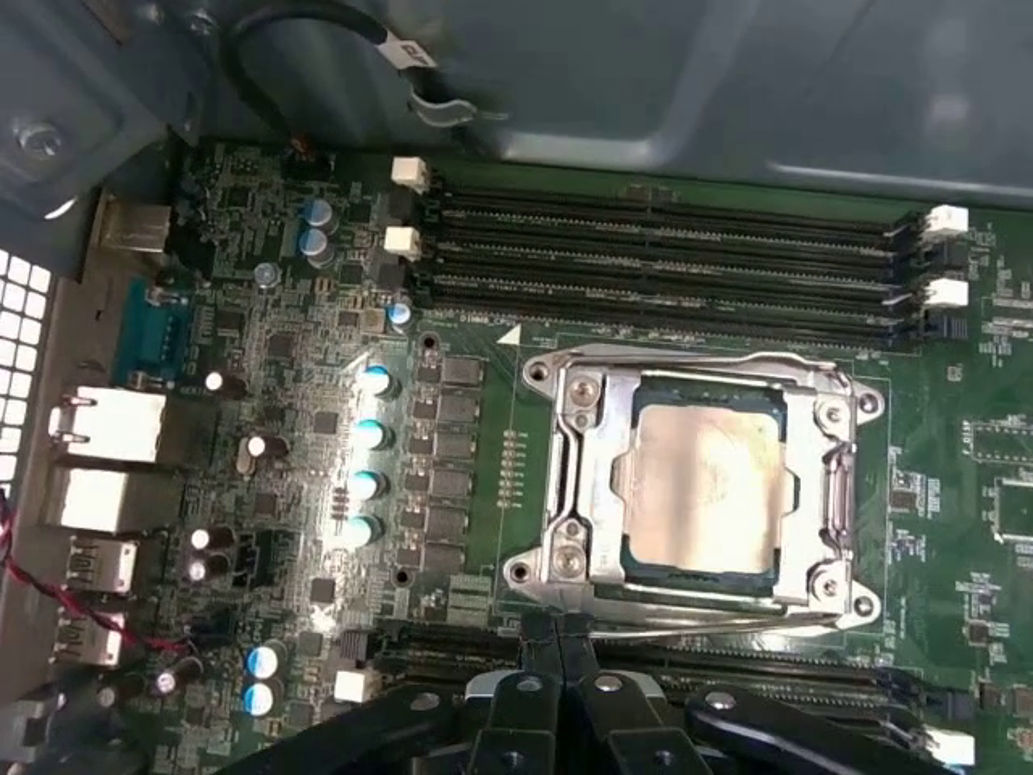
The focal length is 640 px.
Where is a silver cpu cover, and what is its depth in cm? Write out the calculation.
Location: (701, 499)
Edge pixels: (550, 483), (853, 497)
Size in the image = √((853 − 550)² + (497 − 483)²) = 303 px
True size ≈ 8.2 cm
Distance from the camera = focal length × true size / size in the image = 640 × 8.2 / 303 = 17.3 cm
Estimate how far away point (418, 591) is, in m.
0.176
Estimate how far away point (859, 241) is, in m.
0.184
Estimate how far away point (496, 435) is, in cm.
18.0
